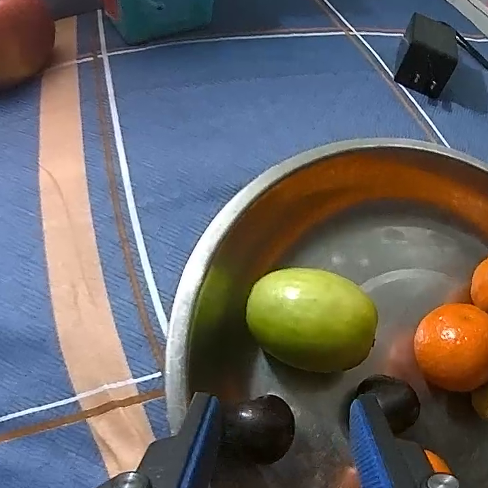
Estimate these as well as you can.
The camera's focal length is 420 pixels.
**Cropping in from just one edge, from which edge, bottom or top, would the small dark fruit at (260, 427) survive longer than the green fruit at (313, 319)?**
top

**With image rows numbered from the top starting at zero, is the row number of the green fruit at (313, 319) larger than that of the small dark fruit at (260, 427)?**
no

